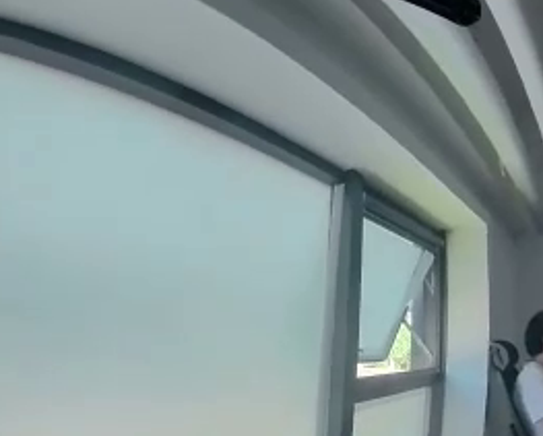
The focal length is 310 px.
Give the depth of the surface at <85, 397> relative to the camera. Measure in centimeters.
Relative to the camera, the surface at <85, 397> sits at a depth of 61.2 centimeters.
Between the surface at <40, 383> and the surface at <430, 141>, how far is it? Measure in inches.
The real-world distance between the surface at <430, 141> and the surface at <40, 383> is approximately 60.9 inches.
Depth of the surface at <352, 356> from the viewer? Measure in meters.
The range from the camera to the surface at <352, 356> is 1.039 meters.
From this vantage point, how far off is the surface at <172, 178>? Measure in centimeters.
The distance between the lens and the surface at <172, 178> is 90.3 centimeters.
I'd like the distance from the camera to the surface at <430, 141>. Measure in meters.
From where the picture was taken, the surface at <430, 141> is about 1.256 meters away.
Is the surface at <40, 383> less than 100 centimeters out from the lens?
Yep.
